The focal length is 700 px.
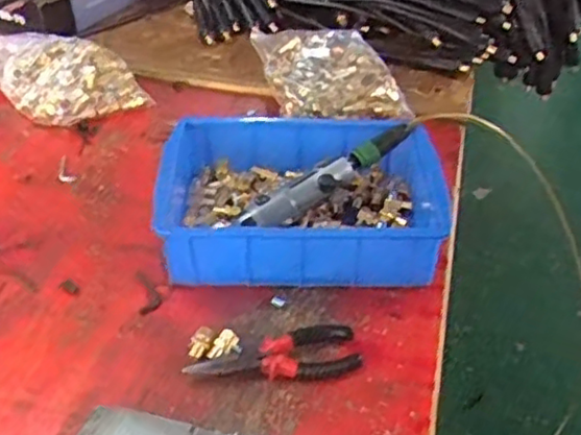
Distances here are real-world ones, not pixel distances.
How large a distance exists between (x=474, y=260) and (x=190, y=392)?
1.391 meters

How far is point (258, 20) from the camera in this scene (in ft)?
3.818

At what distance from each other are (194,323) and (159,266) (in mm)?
91

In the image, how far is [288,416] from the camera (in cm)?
60.9

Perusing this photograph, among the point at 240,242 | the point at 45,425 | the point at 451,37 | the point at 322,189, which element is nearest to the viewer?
the point at 45,425

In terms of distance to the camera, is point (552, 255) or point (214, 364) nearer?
point (214, 364)

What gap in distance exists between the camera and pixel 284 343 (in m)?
0.660

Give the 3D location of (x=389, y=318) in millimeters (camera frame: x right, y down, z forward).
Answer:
(99, 101, 700)

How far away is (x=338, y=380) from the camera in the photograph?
0.642 meters

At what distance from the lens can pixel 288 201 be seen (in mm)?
759

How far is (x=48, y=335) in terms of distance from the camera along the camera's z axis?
2.202 ft

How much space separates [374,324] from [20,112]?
57.8cm

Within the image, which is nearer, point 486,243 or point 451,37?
point 451,37

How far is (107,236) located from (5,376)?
0.198 m

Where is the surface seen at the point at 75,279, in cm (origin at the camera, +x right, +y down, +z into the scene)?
(-22.2, 6.4, 72.6)

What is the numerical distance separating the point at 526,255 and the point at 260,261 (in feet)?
4.594

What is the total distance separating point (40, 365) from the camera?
64.8cm

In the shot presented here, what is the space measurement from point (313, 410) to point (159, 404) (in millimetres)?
139

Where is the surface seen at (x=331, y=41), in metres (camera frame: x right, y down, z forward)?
(0.058, -0.253, 0.996)

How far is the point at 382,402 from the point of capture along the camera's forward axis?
0.627 meters

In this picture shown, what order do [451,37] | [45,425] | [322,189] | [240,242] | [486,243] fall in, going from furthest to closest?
[486,243]
[451,37]
[322,189]
[240,242]
[45,425]

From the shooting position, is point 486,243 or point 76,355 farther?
point 486,243

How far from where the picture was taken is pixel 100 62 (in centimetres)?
97.3
